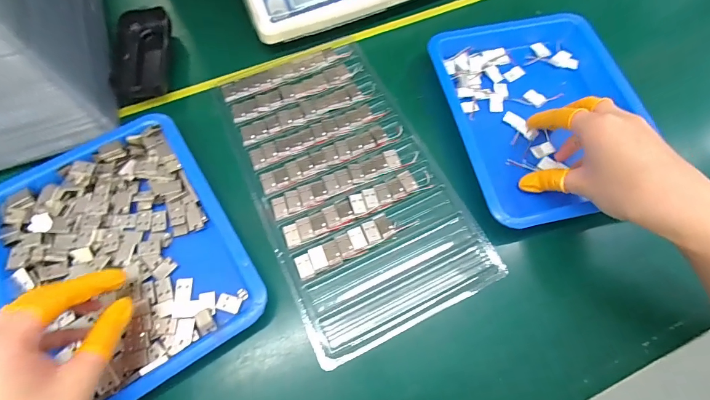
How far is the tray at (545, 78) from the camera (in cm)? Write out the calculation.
Edge pixels: (518, 20), (593, 213)
True size ≈ 20.2 cm
Size in pixels = sqrt((593 - 518)^2 + (213 - 20)^2) = 207 px
Focal length ≈ 360 px
Distance = focal length * true size / size in pixels = 360 * 20.2 / 207 = 35.1 cm
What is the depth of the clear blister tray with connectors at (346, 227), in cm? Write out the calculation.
Edge pixels: (277, 62), (417, 323)
True size ≈ 27.1 cm
Size in pixels = sqrt((417 - 277)^2 + (323 - 62)^2) = 296 px
Distance = focal length * true size / size in pixels = 360 * 27.1 / 296 = 33.0 cm
